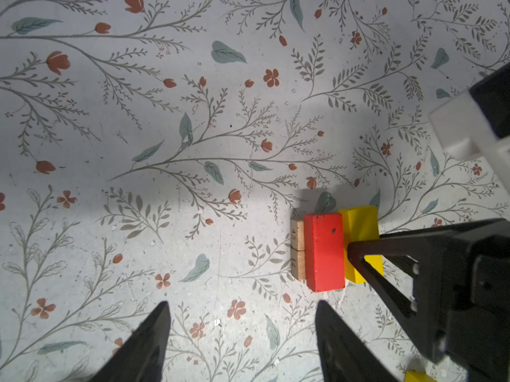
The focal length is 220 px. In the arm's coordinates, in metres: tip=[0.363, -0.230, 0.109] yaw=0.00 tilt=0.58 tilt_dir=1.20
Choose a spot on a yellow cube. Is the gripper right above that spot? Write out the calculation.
Yellow cube: at (360, 219)
Where the gripper would land: (214, 261)
Gap right in the picture ≈ 0.123 m
Gap up in the picture ≈ 0.034 m
Picture right, in the arm's axes = (cos(yaw), sin(yaw)) = (cos(0.00), sin(0.00)) = (1.000, 0.000)
Picture up, in the arm's axes = (-sin(yaw), cos(yaw)) = (0.000, 1.000)
Move = gap right × picture right + gap up × picture up = 0.123 × (1.000, 0.000) + 0.034 × (0.000, 1.000) = (0.123, 0.034) m
New position = tip + move = (0.363, -0.230) + (0.123, 0.034) = (0.486, -0.196) m
Distance to move = √(0.123² + 0.034²) = 0.128 m
Lined up (within 0.02 m)? 0.128 ≥ 0.02, so no
